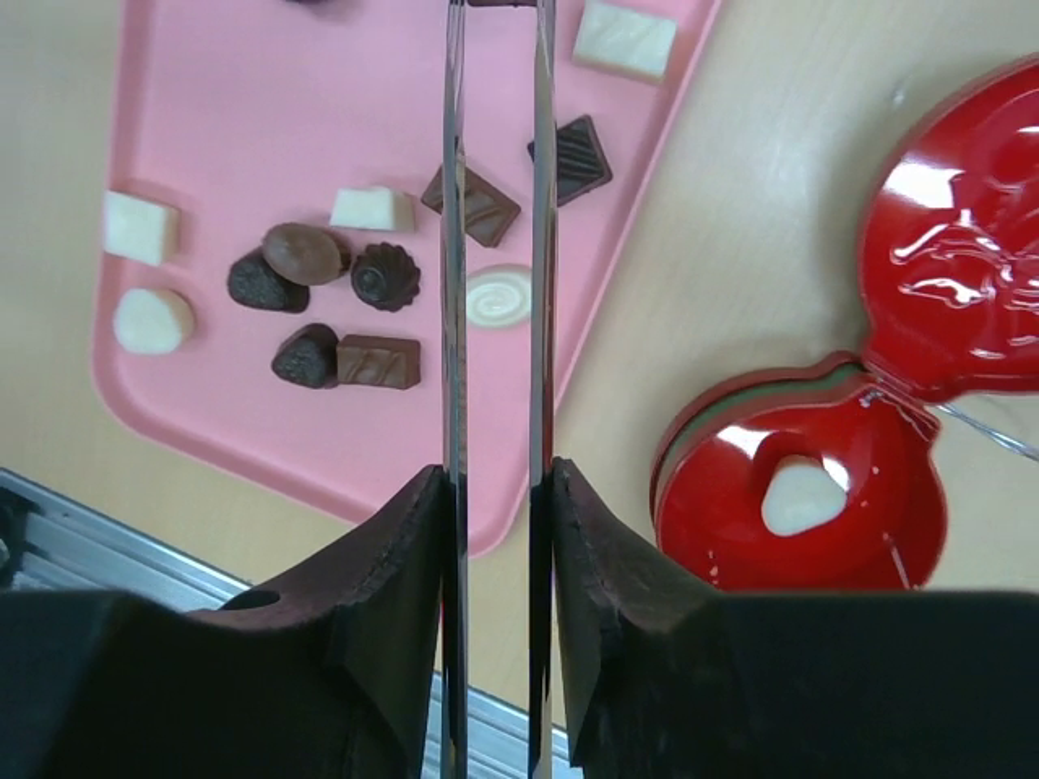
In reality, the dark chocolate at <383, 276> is 2.8 cm wide.
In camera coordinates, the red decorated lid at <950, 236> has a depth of 21.9 cm.
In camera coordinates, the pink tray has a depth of 26.0 cm.
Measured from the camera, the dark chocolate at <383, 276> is 26.1 cm away.
